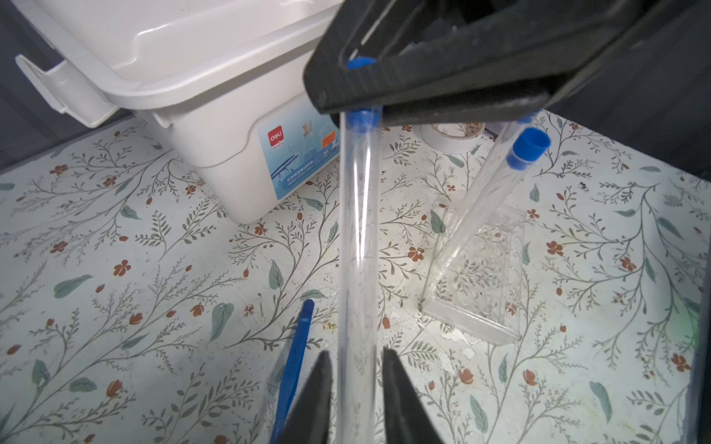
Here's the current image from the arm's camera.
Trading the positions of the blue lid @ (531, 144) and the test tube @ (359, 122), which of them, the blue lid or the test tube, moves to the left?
the blue lid
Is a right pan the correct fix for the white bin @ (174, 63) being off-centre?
no
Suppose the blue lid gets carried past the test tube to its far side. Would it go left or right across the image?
left
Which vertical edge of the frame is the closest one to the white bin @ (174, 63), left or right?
left
